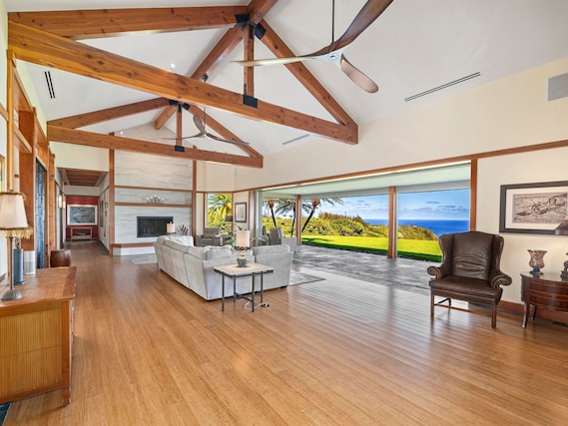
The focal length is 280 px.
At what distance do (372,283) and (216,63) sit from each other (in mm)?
5357

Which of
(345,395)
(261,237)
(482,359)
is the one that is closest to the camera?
(345,395)

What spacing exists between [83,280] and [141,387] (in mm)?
4461

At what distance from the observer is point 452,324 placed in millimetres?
3707

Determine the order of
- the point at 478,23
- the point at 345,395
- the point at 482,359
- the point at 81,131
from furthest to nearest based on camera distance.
the point at 81,131, the point at 478,23, the point at 482,359, the point at 345,395

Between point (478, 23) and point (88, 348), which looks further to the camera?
point (478, 23)

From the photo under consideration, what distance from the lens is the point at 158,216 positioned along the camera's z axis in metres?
10.2

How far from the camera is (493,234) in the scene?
4143 millimetres

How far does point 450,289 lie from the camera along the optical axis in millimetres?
3838

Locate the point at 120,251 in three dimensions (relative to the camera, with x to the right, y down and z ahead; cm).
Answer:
(-538, 128, 913)

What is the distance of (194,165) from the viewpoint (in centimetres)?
1071

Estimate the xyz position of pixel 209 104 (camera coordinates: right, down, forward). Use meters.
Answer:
(-1.12, -1.62, 4.20)

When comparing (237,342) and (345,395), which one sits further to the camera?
(237,342)

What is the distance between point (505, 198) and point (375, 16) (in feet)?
11.0

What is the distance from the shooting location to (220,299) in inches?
178

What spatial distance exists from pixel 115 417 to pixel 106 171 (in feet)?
30.4

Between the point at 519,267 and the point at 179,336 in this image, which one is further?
the point at 519,267

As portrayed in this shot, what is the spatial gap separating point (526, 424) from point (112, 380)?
307 centimetres

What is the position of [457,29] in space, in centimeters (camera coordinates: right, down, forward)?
(229, -243, 384)

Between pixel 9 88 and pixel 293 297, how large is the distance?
4429 mm

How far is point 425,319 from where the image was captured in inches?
152

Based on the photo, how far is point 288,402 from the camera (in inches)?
82.9

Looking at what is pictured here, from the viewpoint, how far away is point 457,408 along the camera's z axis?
2.10 meters
